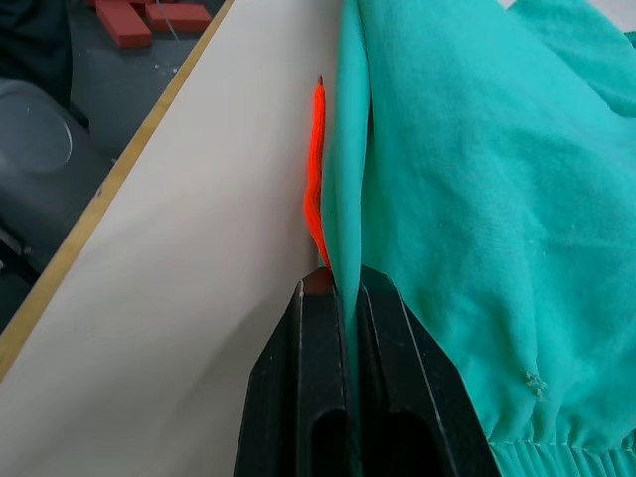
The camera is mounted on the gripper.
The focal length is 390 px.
Tell me which of point column 41, row 289 and point column 178, row 224 sits nearer to the lens.

point column 41, row 289

Distance of point column 528, row 154 from the lens?

10.8 centimeters

Distance of point column 368, row 104 from the lens?

11.2 centimeters

Judging from the image, how far is point column 427, row 110 from point column 178, row 224?

8.2 centimeters

How far into the scene is point column 427, row 110, counting from the camera?

10.4 centimeters

how far away is point column 619, row 212 from the camera in this shot

10.5 centimeters

